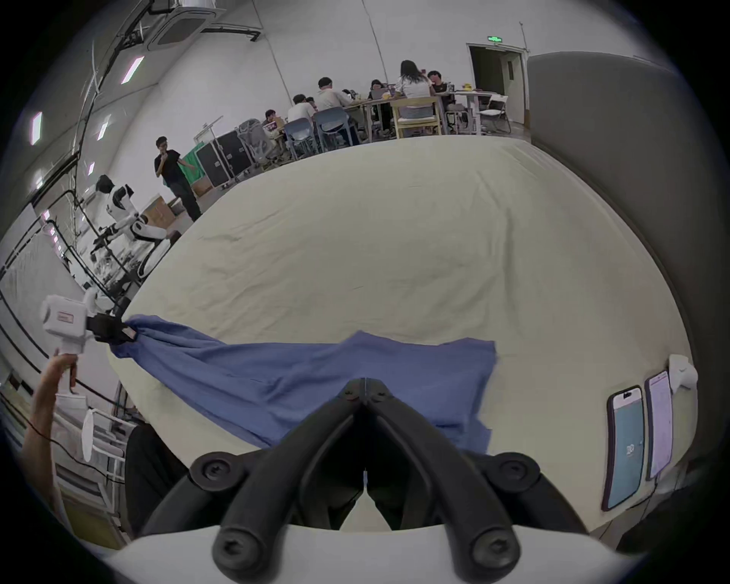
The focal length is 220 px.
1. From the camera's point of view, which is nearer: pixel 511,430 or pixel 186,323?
pixel 511,430
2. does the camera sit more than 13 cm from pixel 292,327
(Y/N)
Y
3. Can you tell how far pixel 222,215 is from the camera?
about 88.0 cm
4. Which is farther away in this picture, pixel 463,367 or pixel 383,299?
pixel 383,299
